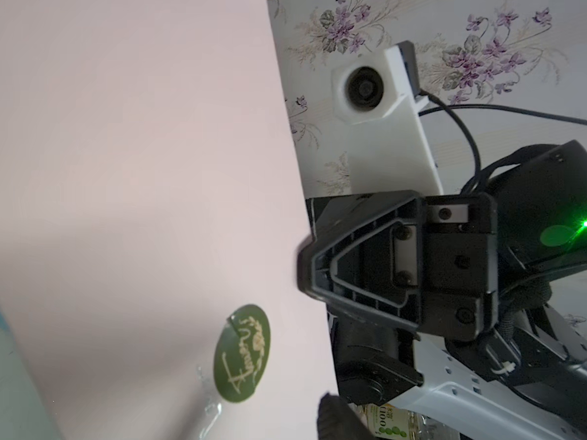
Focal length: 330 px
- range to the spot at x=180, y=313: 0.087 m.
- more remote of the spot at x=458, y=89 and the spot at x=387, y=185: The spot at x=458, y=89.
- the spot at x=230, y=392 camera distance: 0.109 m.
